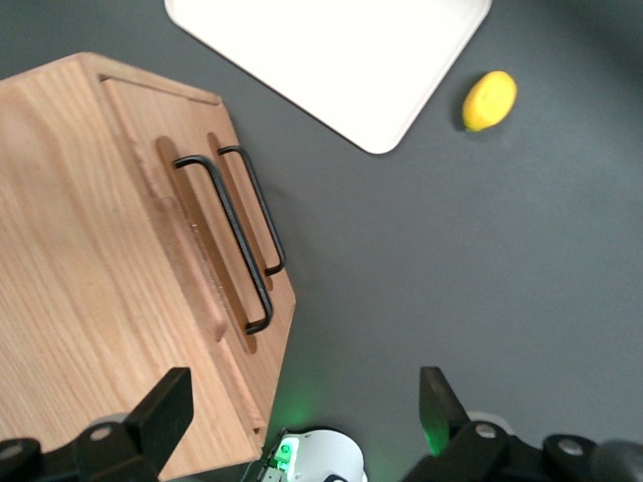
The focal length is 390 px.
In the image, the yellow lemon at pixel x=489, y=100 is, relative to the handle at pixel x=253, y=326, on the right.
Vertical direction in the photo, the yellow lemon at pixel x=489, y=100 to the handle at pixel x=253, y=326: down.
